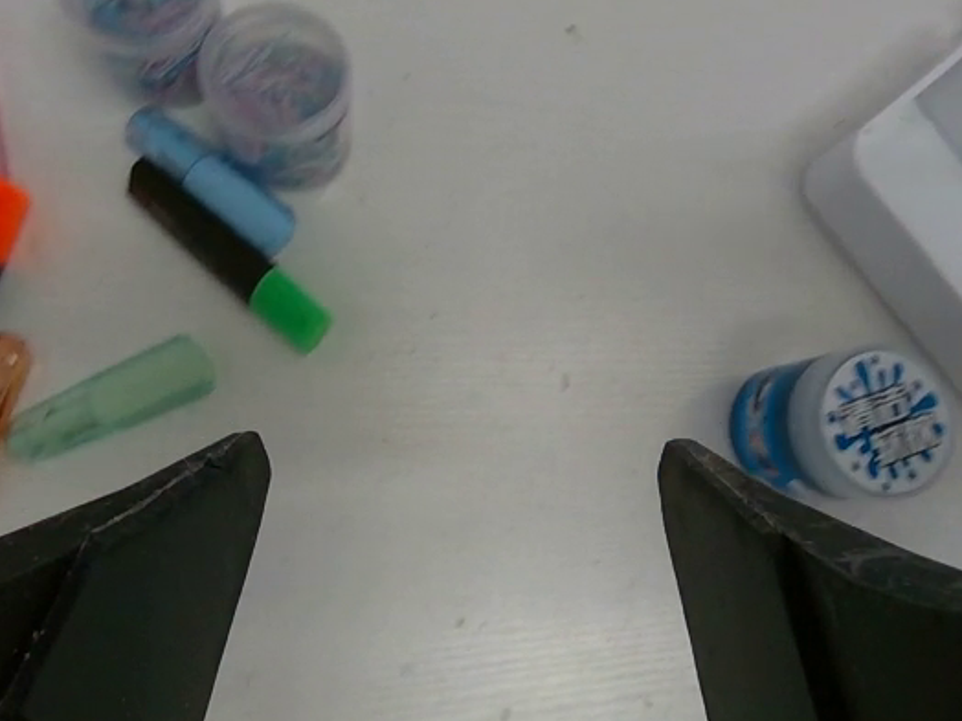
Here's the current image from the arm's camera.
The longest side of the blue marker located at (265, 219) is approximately 8.7 centimeters.
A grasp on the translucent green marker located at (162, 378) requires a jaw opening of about 2.5 centimeters.
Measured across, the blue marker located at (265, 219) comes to 2.1 centimeters.
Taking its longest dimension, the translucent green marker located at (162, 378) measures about 8.6 centimeters.
